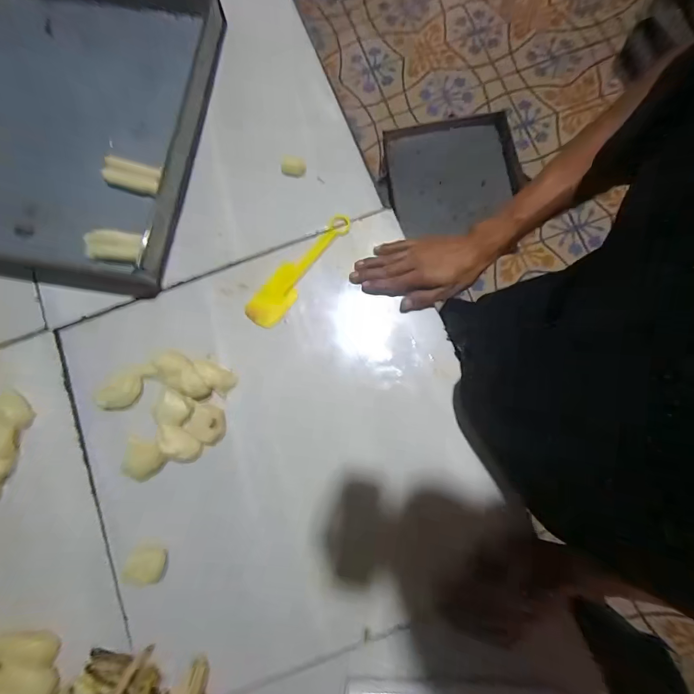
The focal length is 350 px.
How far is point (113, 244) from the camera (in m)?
0.473
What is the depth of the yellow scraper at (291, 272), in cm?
48.0
